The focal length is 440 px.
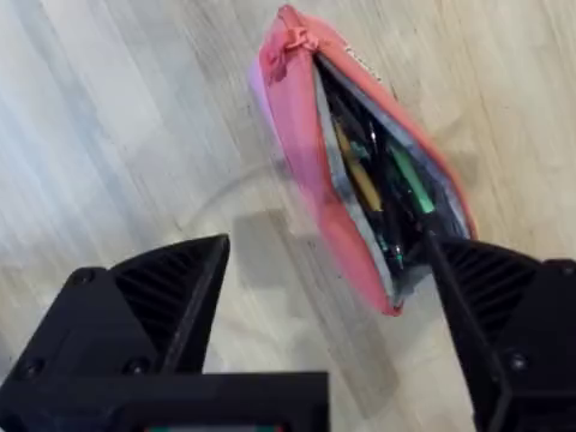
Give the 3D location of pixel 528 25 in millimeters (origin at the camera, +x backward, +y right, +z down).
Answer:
(-337, 194, -154)

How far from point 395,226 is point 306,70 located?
0.139 metres

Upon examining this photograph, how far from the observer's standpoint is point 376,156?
13.07 inches

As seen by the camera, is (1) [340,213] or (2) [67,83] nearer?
(1) [340,213]

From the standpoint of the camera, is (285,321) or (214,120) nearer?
(214,120)

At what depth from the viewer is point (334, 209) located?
0.957ft

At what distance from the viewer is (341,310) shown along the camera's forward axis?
1.268 feet

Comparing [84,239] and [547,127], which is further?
[84,239]

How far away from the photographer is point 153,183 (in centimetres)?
37.6

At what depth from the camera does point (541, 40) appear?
0.338 m

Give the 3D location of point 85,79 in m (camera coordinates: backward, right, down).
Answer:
(-0.365, -0.162, -0.110)

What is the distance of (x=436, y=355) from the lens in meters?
0.389

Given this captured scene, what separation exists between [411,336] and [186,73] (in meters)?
0.295

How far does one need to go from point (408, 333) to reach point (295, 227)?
139 mm

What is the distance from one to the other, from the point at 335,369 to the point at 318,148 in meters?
0.216

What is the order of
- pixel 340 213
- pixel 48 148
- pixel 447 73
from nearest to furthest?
pixel 340 213, pixel 447 73, pixel 48 148

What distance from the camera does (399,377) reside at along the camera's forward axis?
1.293 feet

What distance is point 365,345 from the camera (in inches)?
15.38

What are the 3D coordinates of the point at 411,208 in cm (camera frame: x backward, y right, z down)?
(-33.5, 9.6, -0.6)

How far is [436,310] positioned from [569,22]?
26.3 centimetres

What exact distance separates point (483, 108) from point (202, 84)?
231 millimetres

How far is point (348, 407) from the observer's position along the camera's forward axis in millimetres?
402

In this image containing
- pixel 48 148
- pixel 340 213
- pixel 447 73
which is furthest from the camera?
pixel 48 148
